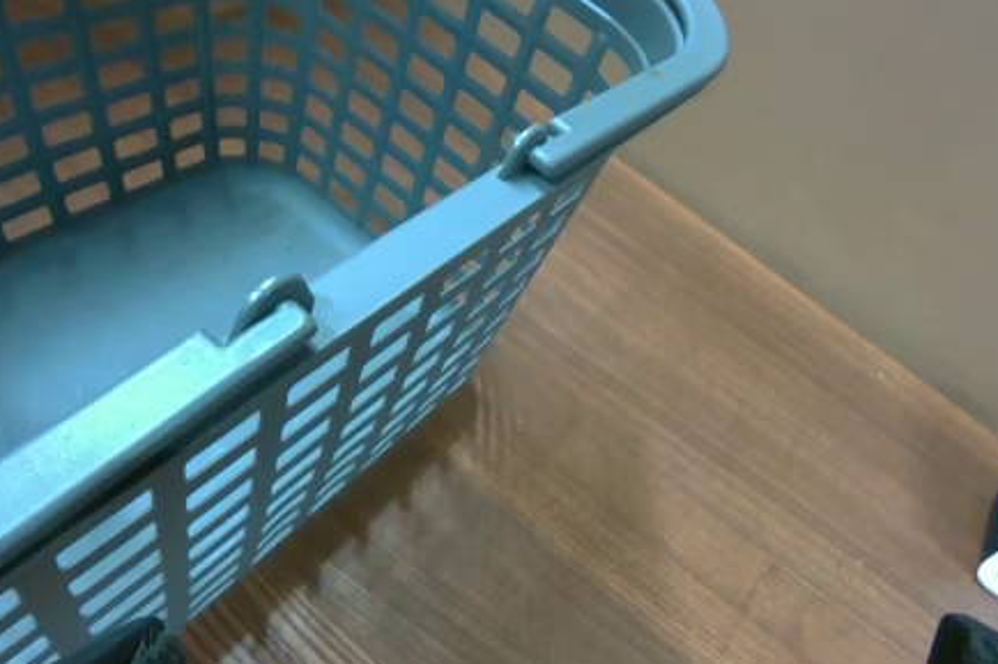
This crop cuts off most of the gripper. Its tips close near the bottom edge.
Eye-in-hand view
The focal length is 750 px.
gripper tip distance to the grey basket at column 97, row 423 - 9.4 cm
